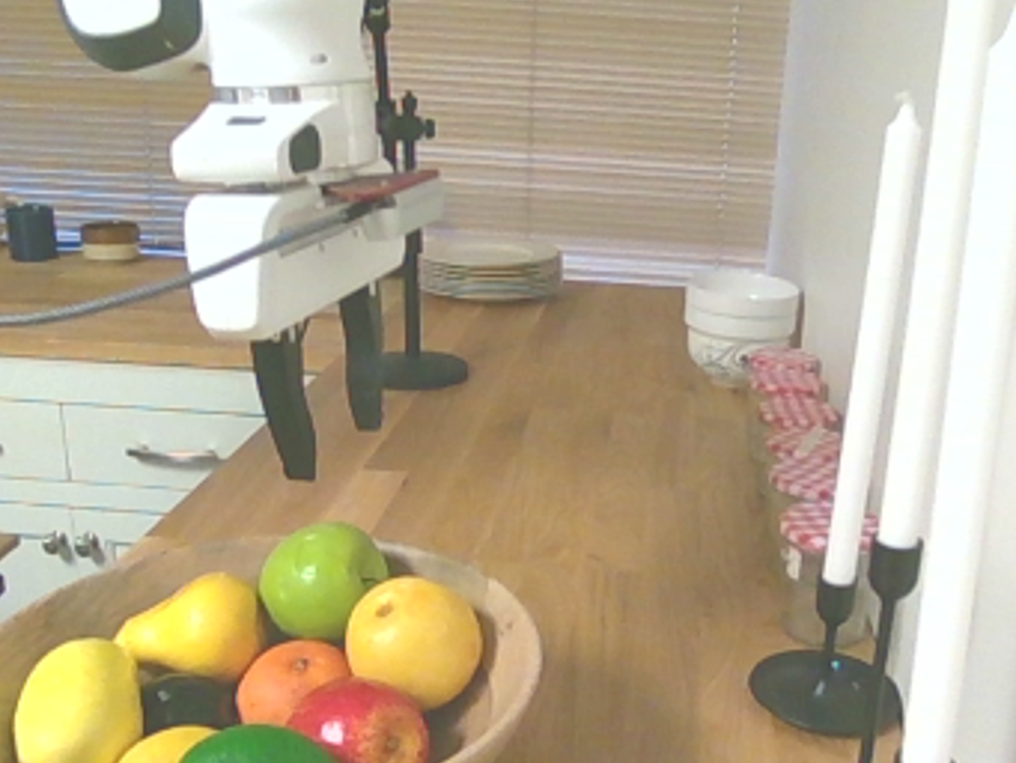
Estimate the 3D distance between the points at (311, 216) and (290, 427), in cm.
12.0
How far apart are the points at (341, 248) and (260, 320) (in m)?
0.10
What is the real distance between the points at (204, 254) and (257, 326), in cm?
4.4
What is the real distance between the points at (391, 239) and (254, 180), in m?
0.16
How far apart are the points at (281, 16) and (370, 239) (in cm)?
15.1
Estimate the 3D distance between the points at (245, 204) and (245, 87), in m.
0.07
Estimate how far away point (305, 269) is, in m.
0.64
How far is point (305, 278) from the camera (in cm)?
63.5
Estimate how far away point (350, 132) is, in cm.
62.8
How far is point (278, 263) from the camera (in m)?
0.61
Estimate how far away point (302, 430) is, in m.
0.66
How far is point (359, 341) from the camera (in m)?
0.73
